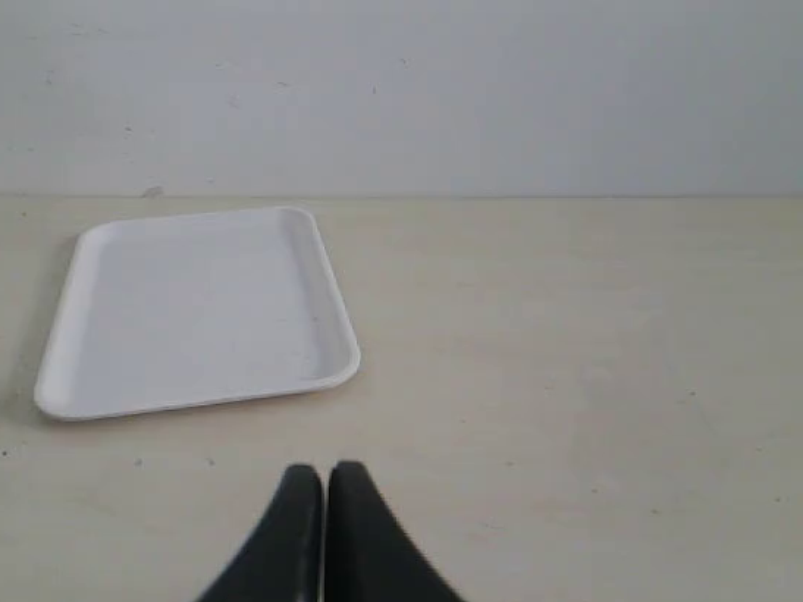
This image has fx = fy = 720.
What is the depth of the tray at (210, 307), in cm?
49.0
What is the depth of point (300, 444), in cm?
40.2
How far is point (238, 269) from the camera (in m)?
0.568
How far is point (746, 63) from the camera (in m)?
0.588
